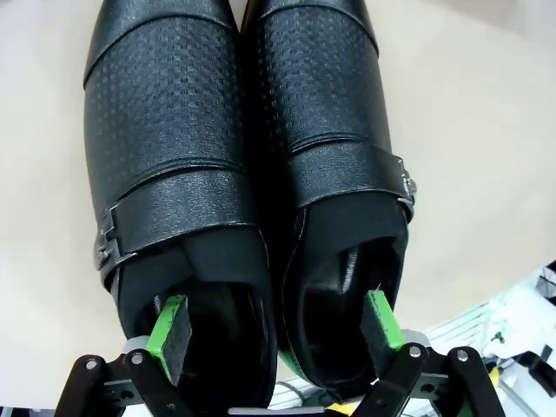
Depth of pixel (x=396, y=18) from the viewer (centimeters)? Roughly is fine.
Roughly 19 centimeters.
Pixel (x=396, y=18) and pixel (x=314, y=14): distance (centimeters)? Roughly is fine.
Roughly 10 centimeters.
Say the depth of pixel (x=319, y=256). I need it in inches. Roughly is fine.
Roughly 5 inches.
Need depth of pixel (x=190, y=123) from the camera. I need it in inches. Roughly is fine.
Roughly 5 inches.
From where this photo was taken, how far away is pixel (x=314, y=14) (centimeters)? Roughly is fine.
Roughly 14 centimeters.
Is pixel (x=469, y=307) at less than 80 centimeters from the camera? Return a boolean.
True
